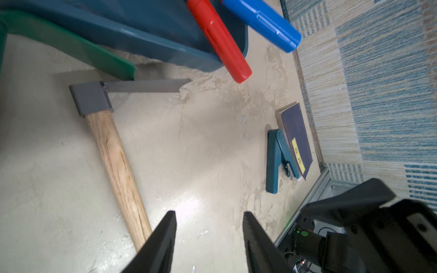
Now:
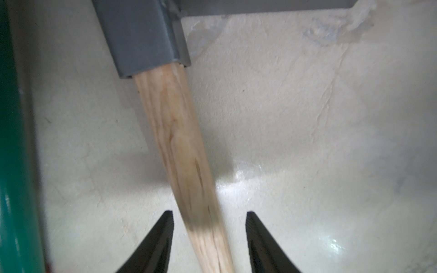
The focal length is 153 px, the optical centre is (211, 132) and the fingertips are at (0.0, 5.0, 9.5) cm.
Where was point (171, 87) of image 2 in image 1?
[107, 119]
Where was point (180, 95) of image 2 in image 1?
[111, 122]
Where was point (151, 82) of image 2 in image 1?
[96, 117]
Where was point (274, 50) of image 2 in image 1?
[153, 106]
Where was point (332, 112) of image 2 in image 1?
[184, 130]
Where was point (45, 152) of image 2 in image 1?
out of view
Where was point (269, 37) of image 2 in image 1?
[150, 101]
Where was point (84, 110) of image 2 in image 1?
[35, 138]
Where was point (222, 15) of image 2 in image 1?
[127, 92]
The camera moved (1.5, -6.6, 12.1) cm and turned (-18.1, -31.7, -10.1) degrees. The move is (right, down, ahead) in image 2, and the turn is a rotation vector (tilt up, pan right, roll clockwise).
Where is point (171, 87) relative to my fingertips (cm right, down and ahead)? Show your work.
Match in image 1: (107, 119)
Lens distortion: small
Corrected for the turn = (107, 119) rotated by (18.1, 31.7, 10.1) degrees = (208, 64)
Shift in x = 208 − 171 = 37 px
Pixels from centre = 208 − 211 = -3 px
Depth = (focal length × move right − pixels from centre × move ahead) / shift = (153 × 1.5 − (-3) × 12.1) / 37 = (229.5 − (-36.3)) / 37 = 265.8 / 37 = 7.2 cm
Right of the camera = (x − centre x) × depth / focal length = (171 − 211) × 7.2 / 153 = -1.9 cm
Down from the camera = (y − centre y) × depth / focal length = (87 − 132) × 7.2 / 153 = -2.1 cm
From the fingertips = (right, down, depth) − fingertips = (-1.9, -2.1, 7.2) − (0.0, 5.0, 9.5) = (-1.9, -7.1, -2.3) cm
Between the fingers? no
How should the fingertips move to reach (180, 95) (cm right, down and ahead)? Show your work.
Match in image 1: (111, 122)
Lens distortion: small
Corrected for the turn = (111, 122) rotated by (18.1, 31.7, 10.1) degrees = (211, 67)
Shift in x = 211 − 180 = 31 px
Pixels from centre = 211 − 211 = 0 px
Depth = (focal length × move right − pixels from centre × move ahead) / shift = (153 × 1.5 − 0 × 12.1) / 31 = (229.5 − 0) / 31 = 229.5 / 31 = 7.4 cm
Right of the camera = (x − centre x) × depth / focal length = (180 − 211) × 7.4 / 153 = -1.5 cm
Down from the camera = (y − centre y) × depth / focal length = (95 − 132) × 7.4 / 153 = -1.8 cm
From the fingertips = (right, down, depth) − fingertips = (-1.5, -1.8, 7.4) − (0.0, 5.0, 9.5) = (-1.5, -6.8, -2.1) cm
Between the fingers? no
